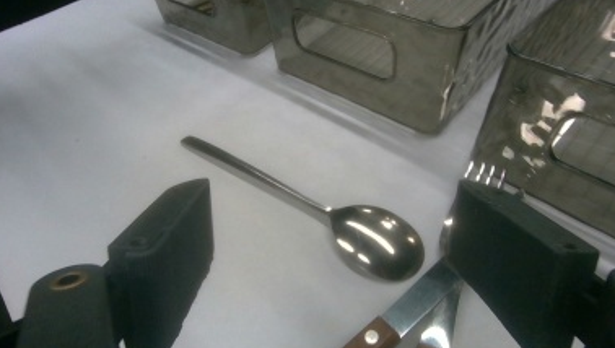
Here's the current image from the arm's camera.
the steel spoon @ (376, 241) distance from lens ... 18.8 cm.
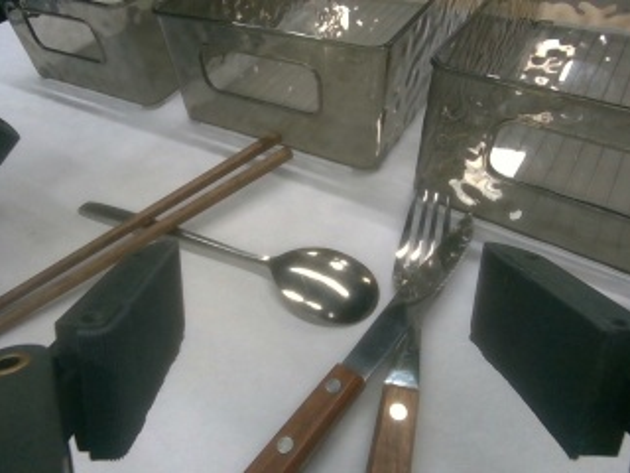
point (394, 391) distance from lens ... 15.9 cm.
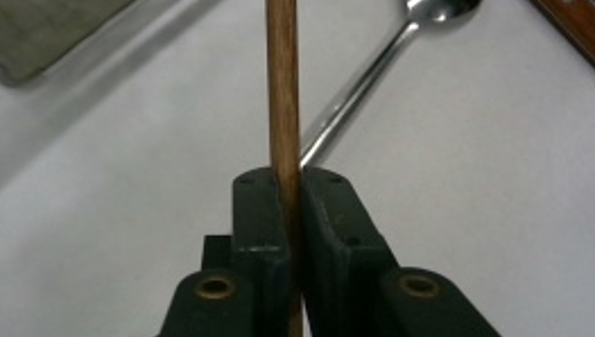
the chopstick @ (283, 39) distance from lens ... 9.4 cm.
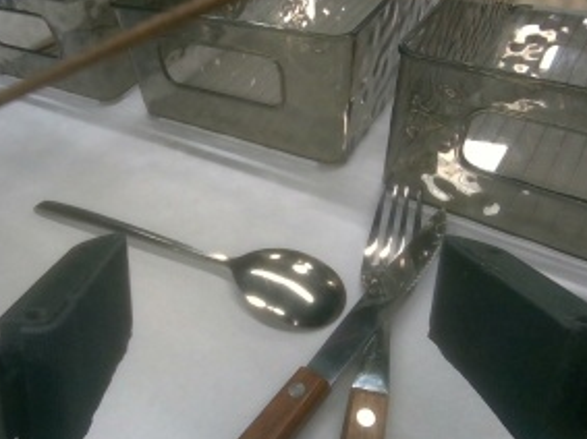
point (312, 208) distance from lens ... 24.1 cm.
